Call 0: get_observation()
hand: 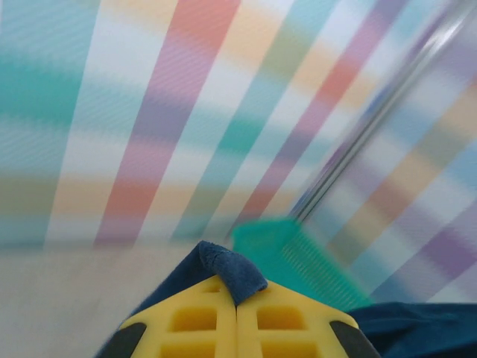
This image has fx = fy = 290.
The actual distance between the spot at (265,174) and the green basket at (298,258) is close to 26.0 centimeters.
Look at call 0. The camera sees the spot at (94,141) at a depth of 45.1 centimeters.
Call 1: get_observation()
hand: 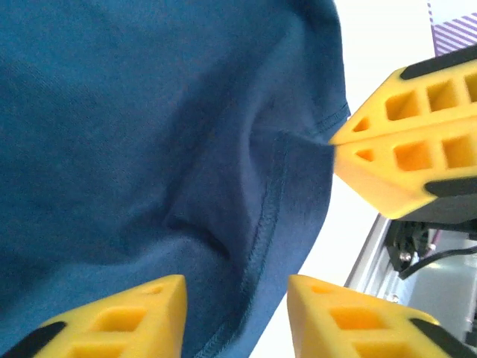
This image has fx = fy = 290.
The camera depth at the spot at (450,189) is 9.1 centimeters.
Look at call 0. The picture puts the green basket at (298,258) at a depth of 80.7 centimeters.
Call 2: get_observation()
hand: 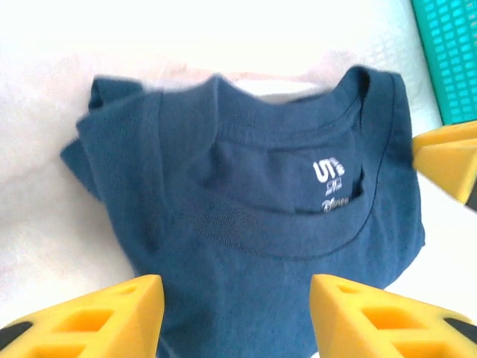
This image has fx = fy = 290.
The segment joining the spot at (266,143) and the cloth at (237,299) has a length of 7.5 centimeters.
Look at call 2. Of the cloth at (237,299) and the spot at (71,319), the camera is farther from the cloth at (237,299).
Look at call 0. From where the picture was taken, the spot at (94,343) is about 44.7 centimeters away.
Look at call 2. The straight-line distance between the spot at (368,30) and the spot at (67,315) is 35.5 centimeters.
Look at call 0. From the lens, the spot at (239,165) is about 65.9 centimeters away.
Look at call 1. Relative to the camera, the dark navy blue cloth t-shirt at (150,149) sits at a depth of 13.2 centimeters.
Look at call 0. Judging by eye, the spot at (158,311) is 6.8 centimeters from the camera.
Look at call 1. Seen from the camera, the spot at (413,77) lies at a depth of 10.6 centimeters.
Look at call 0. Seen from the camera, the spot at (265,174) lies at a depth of 72.8 centimeters.
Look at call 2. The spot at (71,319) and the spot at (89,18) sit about 13.2 centimeters from each other.
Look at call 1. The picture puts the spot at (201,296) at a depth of 13.0 centimeters.
